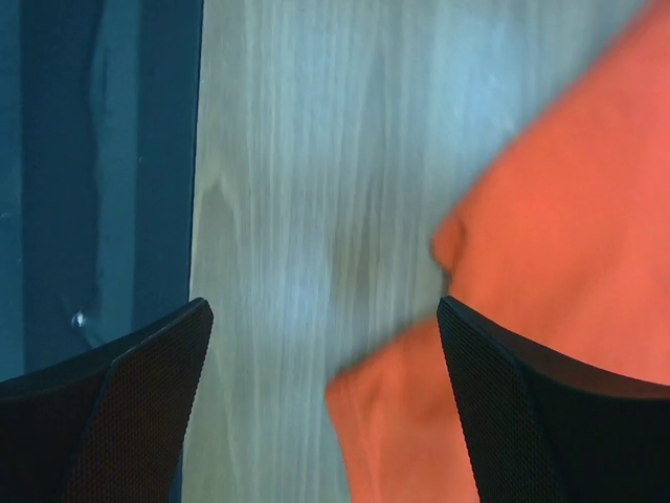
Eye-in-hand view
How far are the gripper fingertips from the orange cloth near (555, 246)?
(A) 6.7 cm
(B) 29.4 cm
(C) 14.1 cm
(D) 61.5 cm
C
